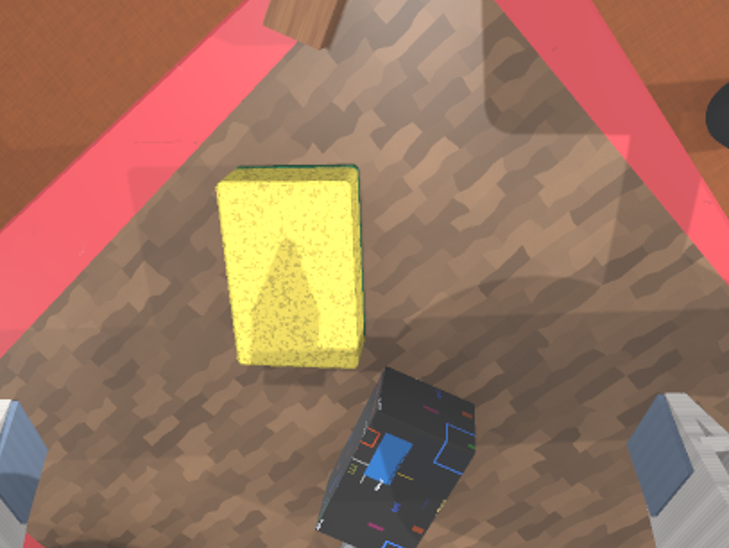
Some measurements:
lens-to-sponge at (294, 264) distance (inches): 13.9
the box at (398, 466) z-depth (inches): 14.8
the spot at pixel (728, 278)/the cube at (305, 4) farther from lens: spot at pixel (728, 278)
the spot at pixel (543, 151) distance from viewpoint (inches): 13.8
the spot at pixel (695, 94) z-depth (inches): 37.1
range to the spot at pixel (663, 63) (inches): 36.7
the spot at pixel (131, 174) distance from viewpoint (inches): 15.1
